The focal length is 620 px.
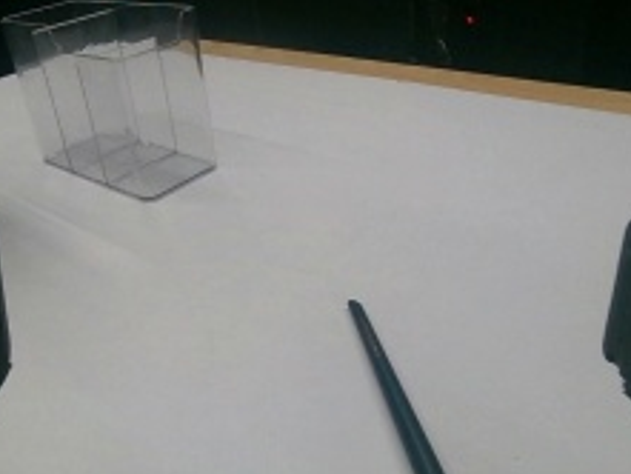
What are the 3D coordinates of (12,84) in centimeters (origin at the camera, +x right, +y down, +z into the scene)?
(-31.1, -15.7, 60.0)

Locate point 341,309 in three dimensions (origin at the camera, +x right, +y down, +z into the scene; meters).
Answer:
(0.010, 0.030, 0.266)

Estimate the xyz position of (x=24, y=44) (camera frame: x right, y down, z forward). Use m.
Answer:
(-0.181, -0.120, 0.362)

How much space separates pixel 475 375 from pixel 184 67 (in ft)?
0.742

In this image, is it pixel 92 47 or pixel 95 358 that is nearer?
pixel 95 358

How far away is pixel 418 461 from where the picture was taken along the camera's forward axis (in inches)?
7.60

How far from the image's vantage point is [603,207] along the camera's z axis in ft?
1.067

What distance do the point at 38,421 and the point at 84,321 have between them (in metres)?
0.057

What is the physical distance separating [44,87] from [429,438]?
307 millimetres

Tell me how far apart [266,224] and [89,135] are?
0.417 feet

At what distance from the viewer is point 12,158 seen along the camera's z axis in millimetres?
433

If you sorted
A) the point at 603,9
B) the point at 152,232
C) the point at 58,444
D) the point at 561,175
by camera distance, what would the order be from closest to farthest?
1. the point at 58,444
2. the point at 152,232
3. the point at 561,175
4. the point at 603,9

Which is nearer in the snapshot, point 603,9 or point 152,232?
point 152,232

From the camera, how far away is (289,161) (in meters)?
0.395

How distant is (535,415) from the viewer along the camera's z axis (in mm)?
214

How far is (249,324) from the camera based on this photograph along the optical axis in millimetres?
259

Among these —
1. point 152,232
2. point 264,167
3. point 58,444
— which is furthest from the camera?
point 264,167

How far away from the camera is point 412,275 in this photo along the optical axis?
284mm

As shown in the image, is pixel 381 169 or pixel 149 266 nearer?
pixel 149 266

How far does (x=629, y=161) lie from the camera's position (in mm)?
366

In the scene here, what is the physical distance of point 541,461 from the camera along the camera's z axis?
19.8cm

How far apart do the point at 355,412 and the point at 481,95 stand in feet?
1.072

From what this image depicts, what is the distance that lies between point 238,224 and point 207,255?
0.032 m
